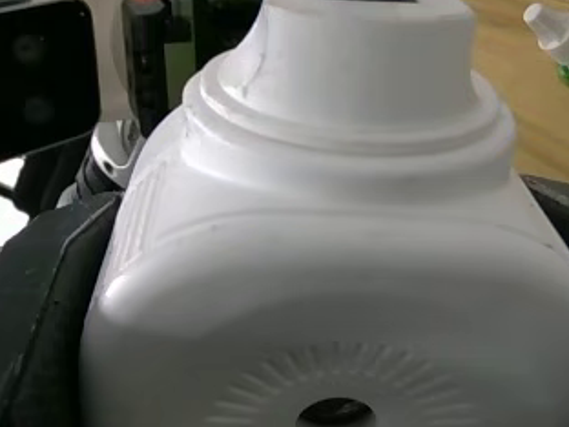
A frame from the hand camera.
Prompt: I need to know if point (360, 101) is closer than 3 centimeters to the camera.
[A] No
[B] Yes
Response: A

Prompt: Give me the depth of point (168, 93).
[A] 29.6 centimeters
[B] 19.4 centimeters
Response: B

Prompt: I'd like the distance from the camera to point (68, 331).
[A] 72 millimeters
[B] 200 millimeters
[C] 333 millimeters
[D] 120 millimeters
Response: A

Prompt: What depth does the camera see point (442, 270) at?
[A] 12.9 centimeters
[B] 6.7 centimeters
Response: B

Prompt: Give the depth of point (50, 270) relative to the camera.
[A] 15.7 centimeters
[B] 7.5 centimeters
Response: B

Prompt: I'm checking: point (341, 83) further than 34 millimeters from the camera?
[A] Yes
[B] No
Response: A

